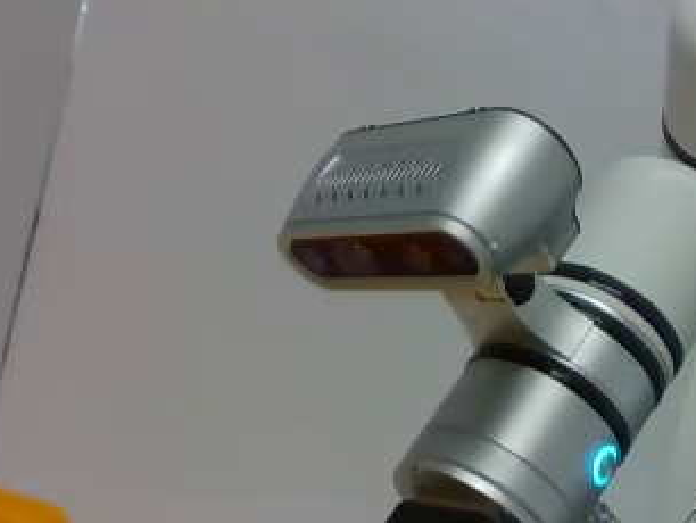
<question>does pixel (96, 335) exceed 2m in distance from the camera
Yes or no?</question>
<answer>No</answer>
<question>What distance separates pixel (442, 337) from the camera?</question>
<answer>About 0.803m</answer>
<question>How far away from the viewer does pixel (219, 335) sit?</question>
<answer>About 0.828m</answer>
<question>please estimate depth for pixel (569, 98)</question>
<answer>About 0.789m</answer>
<question>Say whether pixel (369, 328) is located less than 1.1m from the camera that shot this. Yes or no?</question>
<answer>Yes</answer>
